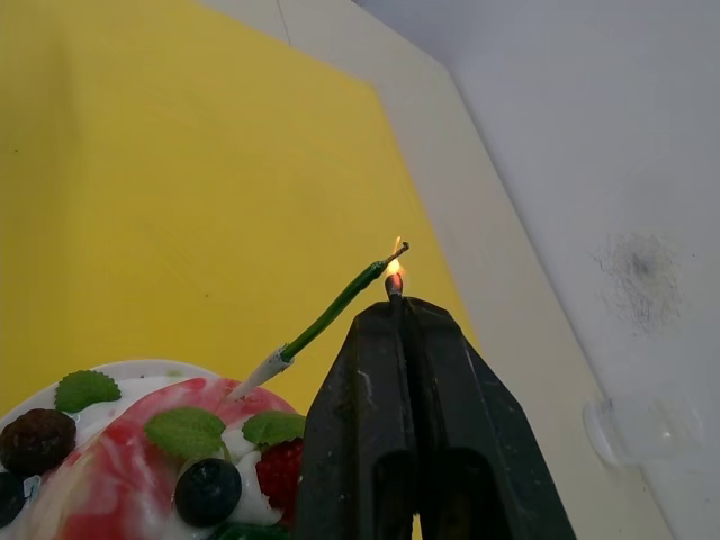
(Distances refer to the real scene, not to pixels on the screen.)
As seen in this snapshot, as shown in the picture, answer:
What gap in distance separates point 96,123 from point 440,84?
550mm

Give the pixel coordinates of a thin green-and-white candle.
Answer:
(327, 315)

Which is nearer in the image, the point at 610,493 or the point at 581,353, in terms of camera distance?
the point at 610,493

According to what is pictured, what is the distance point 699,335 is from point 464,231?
284 mm

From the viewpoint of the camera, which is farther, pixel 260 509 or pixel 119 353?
pixel 119 353

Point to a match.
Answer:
(392, 286)

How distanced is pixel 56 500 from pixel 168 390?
1.33 inches

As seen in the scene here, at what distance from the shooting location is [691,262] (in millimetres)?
491

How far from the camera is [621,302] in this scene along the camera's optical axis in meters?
0.536

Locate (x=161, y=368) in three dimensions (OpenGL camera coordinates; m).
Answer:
(-0.082, -0.042, -0.179)

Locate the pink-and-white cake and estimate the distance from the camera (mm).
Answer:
(134, 460), 101 mm

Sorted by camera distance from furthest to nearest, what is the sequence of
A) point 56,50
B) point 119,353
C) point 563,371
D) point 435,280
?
point 563,371
point 435,280
point 56,50
point 119,353

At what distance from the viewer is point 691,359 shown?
1.587ft

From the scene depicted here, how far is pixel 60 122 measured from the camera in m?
0.215

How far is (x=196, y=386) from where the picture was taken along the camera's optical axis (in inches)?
4.97

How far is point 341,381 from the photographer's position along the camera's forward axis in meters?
0.070

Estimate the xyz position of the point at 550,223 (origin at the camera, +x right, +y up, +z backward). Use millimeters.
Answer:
(260, 58, -604)

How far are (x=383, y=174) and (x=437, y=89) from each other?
1.023ft

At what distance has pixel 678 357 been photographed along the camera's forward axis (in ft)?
1.611

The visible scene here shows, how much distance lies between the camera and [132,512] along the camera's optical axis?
0.312 ft
